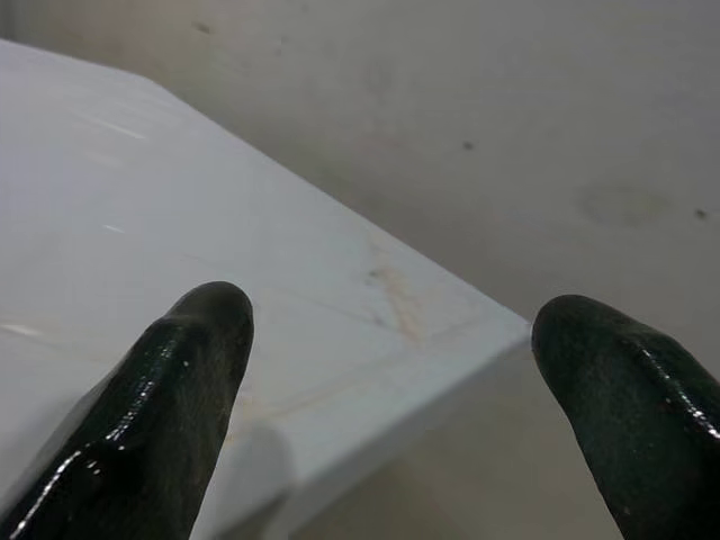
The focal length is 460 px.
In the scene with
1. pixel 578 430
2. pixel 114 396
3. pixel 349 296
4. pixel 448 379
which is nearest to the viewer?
pixel 114 396

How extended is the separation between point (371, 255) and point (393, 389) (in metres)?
0.192

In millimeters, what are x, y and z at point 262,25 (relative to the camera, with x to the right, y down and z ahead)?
(-179, -430, 809)

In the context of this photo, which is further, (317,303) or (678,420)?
(317,303)

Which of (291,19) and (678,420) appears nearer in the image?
(678,420)

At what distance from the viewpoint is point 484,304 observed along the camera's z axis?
42.4cm

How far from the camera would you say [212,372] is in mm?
77

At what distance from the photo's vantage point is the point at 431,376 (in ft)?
0.919

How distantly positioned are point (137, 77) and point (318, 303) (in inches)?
28.19

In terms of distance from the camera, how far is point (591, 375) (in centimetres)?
8.2

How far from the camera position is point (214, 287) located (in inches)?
3.84

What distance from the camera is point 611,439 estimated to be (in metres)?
0.075

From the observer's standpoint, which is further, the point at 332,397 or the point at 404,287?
the point at 404,287

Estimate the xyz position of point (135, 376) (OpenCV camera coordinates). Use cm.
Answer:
(-3.2, 1.5, 6.4)

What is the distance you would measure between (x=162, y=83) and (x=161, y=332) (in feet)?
3.147

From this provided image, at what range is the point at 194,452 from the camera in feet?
0.236

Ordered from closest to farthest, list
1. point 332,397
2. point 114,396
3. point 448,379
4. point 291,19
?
point 114,396 → point 332,397 → point 448,379 → point 291,19

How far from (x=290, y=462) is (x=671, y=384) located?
0.146 m

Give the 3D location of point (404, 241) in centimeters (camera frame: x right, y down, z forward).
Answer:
(6.1, -3.9, 68.4)

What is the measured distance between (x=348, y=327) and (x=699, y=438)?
9.44 inches

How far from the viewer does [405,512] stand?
0.827 meters

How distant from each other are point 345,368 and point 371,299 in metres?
0.096

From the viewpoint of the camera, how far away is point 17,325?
19.5 centimetres
